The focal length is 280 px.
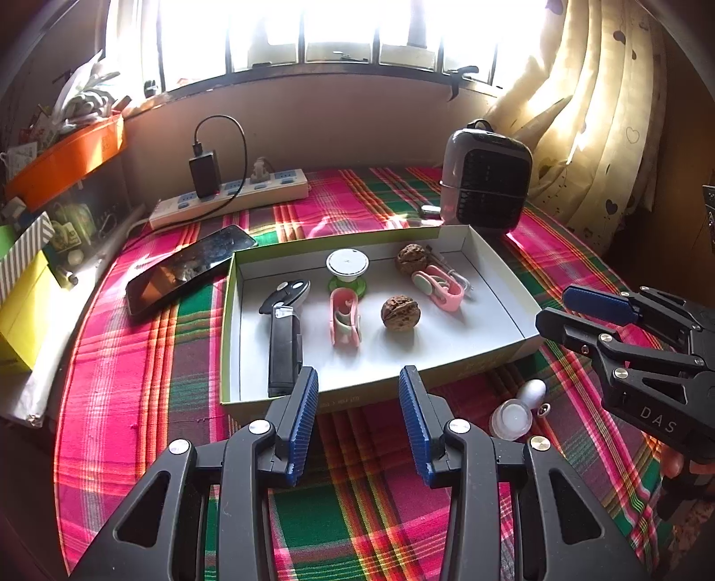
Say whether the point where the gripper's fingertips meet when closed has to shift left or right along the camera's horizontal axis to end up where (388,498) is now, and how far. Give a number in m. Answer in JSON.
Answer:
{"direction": "right", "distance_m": 0.019}

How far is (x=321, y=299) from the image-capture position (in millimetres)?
239

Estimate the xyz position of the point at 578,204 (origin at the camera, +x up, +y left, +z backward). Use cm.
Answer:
(27.5, -61.0, -54.3)

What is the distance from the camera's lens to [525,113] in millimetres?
402

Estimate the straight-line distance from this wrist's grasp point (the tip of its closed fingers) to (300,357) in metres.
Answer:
0.060

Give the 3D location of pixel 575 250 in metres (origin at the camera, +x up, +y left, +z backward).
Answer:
(0.087, -0.355, -0.340)

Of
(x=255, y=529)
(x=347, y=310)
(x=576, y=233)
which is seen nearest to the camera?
(x=255, y=529)

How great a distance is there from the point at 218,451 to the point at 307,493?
0.303 feet

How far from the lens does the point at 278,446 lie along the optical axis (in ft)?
0.237

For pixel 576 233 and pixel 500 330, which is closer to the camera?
pixel 500 330

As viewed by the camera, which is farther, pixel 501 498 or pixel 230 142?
pixel 230 142

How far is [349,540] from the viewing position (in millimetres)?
113

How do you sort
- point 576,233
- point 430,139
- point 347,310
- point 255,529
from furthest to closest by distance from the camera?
point 576,233, point 430,139, point 347,310, point 255,529

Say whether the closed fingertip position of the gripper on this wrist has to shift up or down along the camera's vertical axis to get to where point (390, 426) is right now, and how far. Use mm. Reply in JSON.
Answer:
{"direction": "down", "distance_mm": 45}

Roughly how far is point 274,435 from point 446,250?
10.52 inches

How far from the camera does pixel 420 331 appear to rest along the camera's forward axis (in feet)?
0.720

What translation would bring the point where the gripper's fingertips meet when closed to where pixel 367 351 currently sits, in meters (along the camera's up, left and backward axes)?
(-0.001, -0.008, -0.074)

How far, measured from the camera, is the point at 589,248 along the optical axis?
1.156 ft

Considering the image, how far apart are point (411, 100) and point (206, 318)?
532 millimetres

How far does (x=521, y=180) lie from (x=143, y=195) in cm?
68.3

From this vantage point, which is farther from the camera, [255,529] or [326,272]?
[326,272]

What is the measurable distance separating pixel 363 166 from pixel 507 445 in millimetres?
551

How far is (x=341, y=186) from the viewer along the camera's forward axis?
427 millimetres

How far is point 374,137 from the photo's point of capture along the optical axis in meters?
0.484

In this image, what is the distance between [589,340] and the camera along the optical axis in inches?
4.15

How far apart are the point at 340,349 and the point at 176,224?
1.079 ft

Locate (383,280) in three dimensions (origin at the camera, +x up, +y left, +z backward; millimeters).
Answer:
(22, -25, -259)
